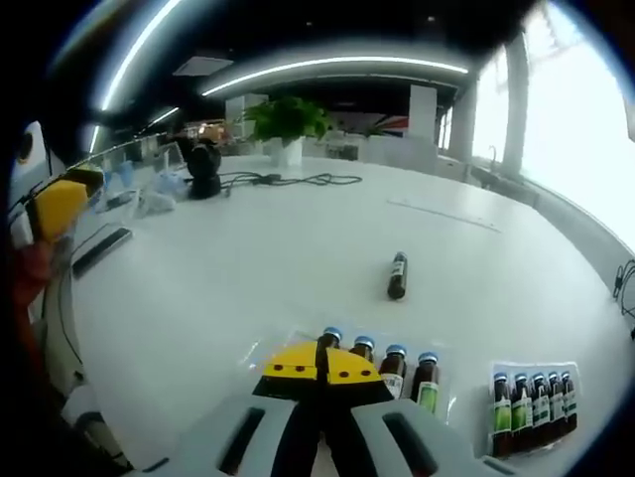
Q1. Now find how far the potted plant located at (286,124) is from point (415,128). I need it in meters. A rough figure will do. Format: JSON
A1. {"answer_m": 4.9}

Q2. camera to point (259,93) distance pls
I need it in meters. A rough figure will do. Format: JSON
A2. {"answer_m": 4.3}

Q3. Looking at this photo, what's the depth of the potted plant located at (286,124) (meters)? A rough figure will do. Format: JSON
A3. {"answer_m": 0.7}

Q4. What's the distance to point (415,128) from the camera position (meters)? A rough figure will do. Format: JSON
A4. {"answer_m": 4.3}

